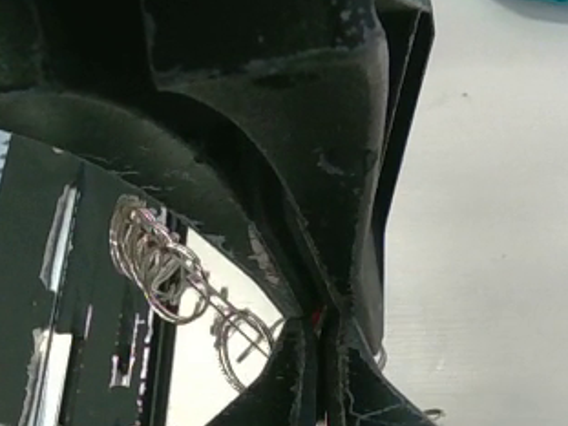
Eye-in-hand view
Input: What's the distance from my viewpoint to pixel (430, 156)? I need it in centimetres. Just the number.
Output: 44.6
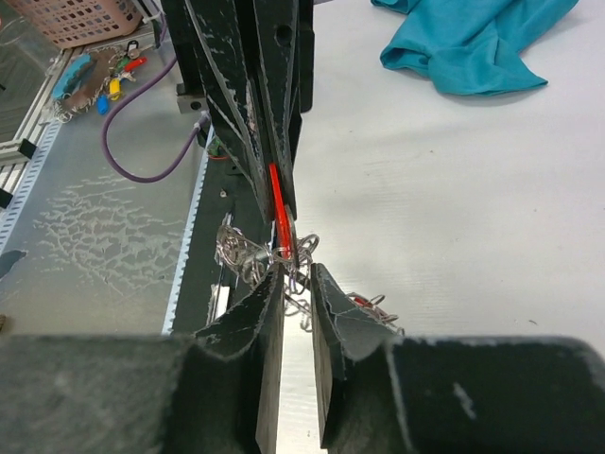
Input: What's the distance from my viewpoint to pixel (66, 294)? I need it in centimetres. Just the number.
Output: 50.0
